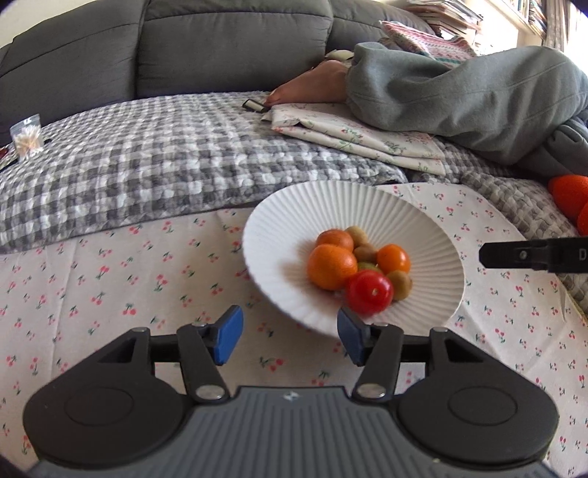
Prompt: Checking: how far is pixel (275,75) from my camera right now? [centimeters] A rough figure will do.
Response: Around 68 cm

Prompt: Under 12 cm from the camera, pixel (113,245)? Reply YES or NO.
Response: NO

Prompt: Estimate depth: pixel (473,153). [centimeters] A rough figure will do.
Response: Around 49 cm

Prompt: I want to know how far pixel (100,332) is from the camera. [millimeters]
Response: Around 196 mm

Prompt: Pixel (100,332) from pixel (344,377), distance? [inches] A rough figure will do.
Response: Around 9 in

